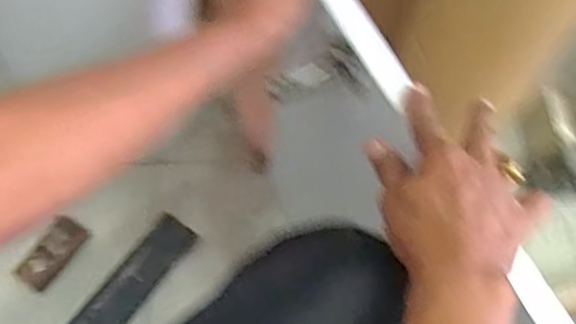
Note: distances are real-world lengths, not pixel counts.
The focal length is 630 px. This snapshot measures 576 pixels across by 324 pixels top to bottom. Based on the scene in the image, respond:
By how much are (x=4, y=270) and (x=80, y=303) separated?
113mm

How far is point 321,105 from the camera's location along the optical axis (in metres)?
0.878

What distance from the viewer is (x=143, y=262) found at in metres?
0.834

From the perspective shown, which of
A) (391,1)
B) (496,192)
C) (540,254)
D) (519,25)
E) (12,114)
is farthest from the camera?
(540,254)

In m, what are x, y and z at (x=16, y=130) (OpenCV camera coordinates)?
(-0.161, -0.019, 0.366)

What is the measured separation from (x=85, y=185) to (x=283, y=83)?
0.654ft

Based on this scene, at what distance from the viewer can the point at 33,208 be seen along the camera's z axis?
368 mm

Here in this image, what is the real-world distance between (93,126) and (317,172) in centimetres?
53.5

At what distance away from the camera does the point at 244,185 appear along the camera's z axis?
3.043 ft

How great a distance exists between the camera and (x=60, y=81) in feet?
1.338

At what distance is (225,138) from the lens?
36.36 inches

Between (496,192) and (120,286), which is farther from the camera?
(120,286)

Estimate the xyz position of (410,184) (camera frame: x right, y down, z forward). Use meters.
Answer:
(0.081, 0.015, 0.418)

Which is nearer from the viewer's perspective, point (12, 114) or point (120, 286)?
point (12, 114)

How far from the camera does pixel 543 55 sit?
2.479 ft

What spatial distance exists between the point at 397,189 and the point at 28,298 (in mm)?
609

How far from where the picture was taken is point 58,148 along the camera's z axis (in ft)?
1.244

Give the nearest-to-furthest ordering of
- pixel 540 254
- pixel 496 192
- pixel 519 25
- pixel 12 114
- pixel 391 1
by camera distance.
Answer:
pixel 12 114 → pixel 496 192 → pixel 519 25 → pixel 391 1 → pixel 540 254

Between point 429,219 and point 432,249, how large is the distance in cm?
2.4

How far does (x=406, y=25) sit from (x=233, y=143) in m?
0.294

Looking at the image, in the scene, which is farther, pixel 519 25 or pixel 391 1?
pixel 391 1

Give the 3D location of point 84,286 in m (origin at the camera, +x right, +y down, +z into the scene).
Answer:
(-0.281, 0.172, 0.853)

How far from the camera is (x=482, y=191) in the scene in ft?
1.327
